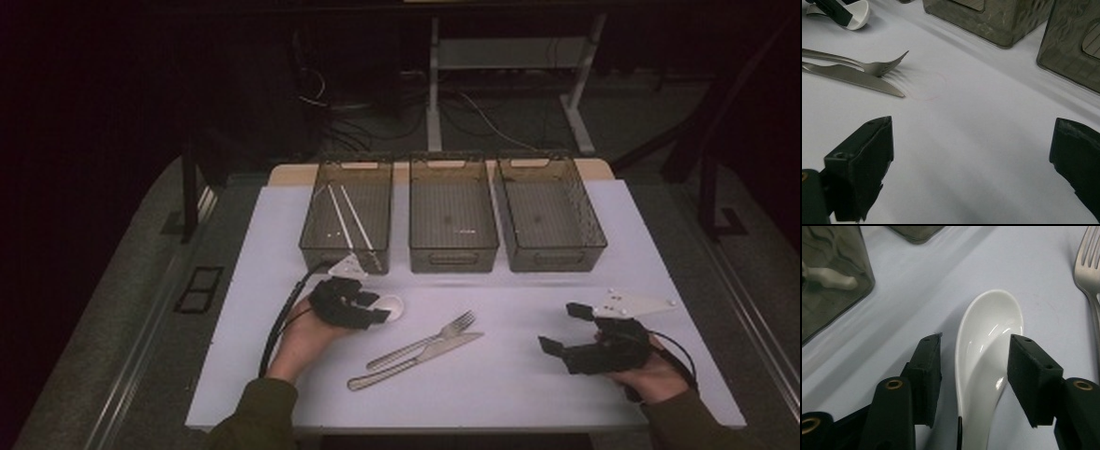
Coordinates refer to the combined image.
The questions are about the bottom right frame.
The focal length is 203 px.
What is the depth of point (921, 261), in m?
0.144
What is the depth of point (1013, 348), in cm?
8.8
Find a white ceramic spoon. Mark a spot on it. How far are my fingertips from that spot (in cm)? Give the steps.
Where the fingertips would meet: pixel (974, 351), depth ~ 11.4 cm
White ceramic spoon: pixel (988, 319), depth ~ 11.1 cm
Ahead = object depth - fingertip depth = 11.1 - 11.4 = -0.3 cm
Right of the fingertips ~ 0.7 cm
Down from the fingertips ~ -1.7 cm
Total distance = sqrt(ahead**2 + right**2 + down**2) = sqrt((-0.3)**2 + 0.7**2 + (-1.7)**2) = 1.9 cm
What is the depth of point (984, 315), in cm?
10.9
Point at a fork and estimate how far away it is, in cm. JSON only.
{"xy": [1094, 282], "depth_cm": 15.5}
